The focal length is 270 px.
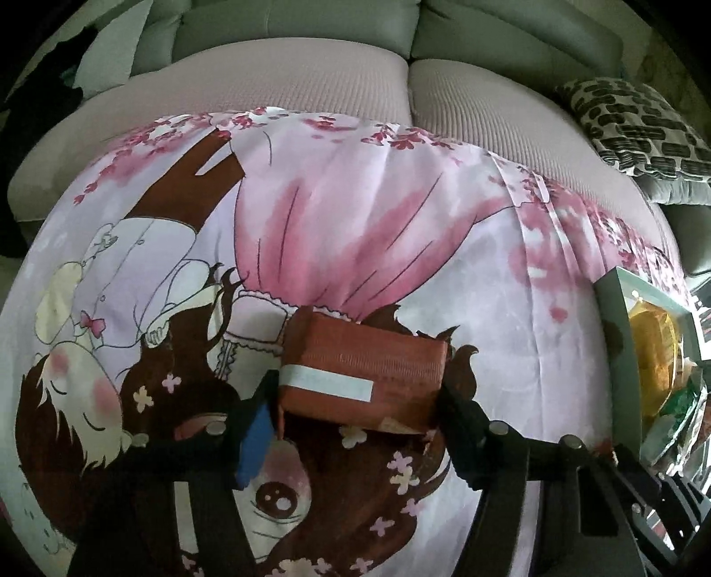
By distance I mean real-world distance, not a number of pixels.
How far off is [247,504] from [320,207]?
0.167 meters

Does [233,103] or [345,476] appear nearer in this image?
[345,476]

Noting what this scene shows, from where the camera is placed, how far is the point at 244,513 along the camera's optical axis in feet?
0.298

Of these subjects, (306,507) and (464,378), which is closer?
(306,507)

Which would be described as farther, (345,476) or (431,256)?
(431,256)

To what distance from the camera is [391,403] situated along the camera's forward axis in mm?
99

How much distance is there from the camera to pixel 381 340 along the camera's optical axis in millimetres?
106

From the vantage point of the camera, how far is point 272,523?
0.090 meters

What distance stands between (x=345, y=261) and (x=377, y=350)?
6.2cm

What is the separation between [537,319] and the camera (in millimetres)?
146

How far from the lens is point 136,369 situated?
107 millimetres

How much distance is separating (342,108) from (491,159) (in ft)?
0.595

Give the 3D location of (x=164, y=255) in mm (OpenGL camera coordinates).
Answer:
(-112, 30, -131)

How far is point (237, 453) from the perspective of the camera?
0.065 m

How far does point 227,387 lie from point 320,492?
6.4 centimetres

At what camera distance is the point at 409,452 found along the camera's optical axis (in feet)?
0.364

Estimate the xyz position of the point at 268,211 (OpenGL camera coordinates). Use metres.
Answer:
(-0.052, 0.057, -0.152)
